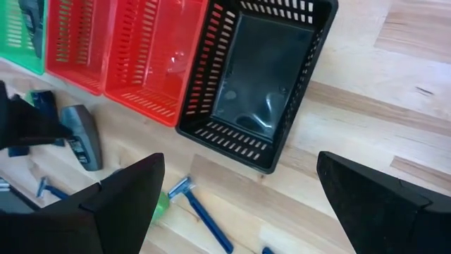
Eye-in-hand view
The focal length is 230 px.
Prompt: Seen through the back of a slide of this image, which side holds the red basket at [157, 24], right or left?
Response: Right.

Prompt: If the red basket at [157, 24] had to be moved to sit on the centre marker, should it go left or right?
Response: Right.

